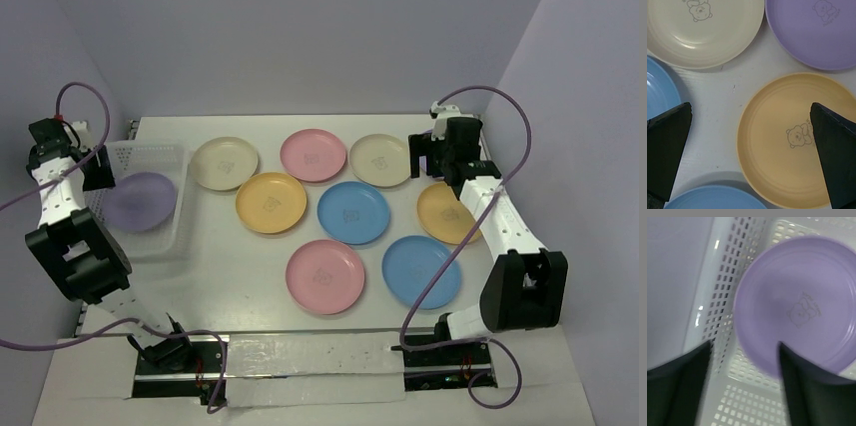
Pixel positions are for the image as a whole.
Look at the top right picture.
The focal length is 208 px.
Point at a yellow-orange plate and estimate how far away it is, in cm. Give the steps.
Position in the image: (784, 119)
Opposite edges: (764, 199), (826, 78)
Apparent span = sqrt((826 - 764)^2 + (199 - 78)^2) = 136 px
Real span: about 19.6 cm
Distance from the camera = focal length * real span / apparent span = 208 * 19.6 / 136 = 30.0 cm
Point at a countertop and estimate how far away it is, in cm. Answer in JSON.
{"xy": [727, 85], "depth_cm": 31.9}
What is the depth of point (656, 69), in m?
0.295
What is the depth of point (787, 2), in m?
0.328
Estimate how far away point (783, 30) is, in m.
0.327
